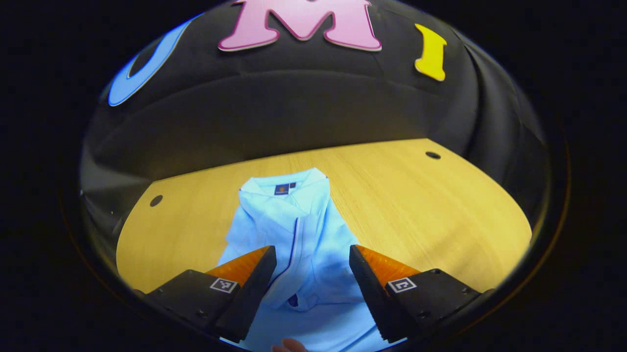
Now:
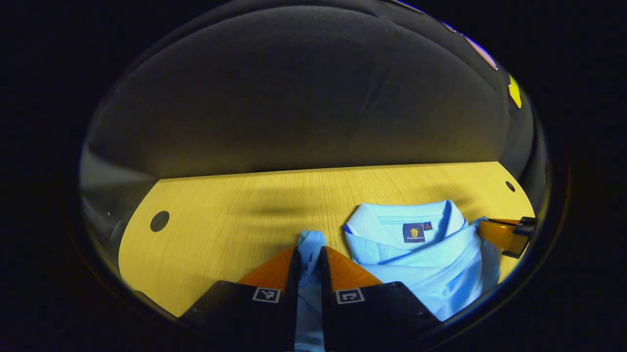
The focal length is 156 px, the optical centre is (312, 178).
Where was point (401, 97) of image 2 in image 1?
[264, 115]
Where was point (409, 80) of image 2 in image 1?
[265, 104]
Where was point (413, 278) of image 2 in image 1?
[262, 207]
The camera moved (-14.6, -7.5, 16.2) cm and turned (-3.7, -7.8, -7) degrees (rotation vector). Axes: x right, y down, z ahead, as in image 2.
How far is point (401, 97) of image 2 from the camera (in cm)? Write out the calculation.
In image 1: (264, 115)
Lens distortion: too large to triangulate
Depth by eye ≈ 13.9 cm
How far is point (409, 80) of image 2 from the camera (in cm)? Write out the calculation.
In image 1: (265, 104)
Lens distortion: too large to triangulate
Depth by eye ≈ 11.8 cm
